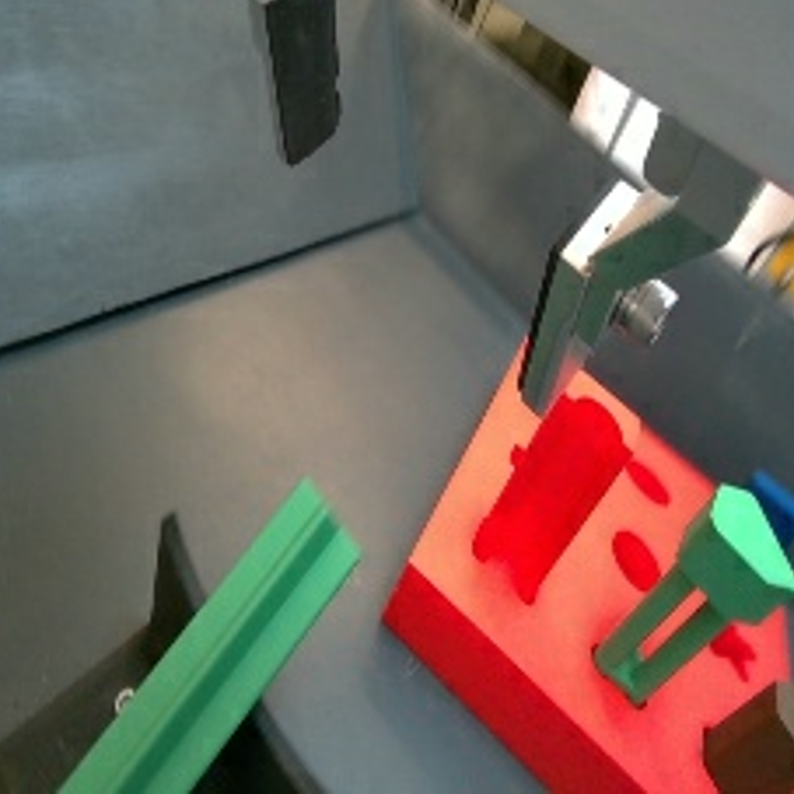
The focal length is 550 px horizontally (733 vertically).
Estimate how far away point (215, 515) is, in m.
0.328
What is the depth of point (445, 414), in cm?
45.1
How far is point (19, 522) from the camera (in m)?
0.285
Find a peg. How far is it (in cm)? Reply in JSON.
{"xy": [232, 641], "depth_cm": 20.2}
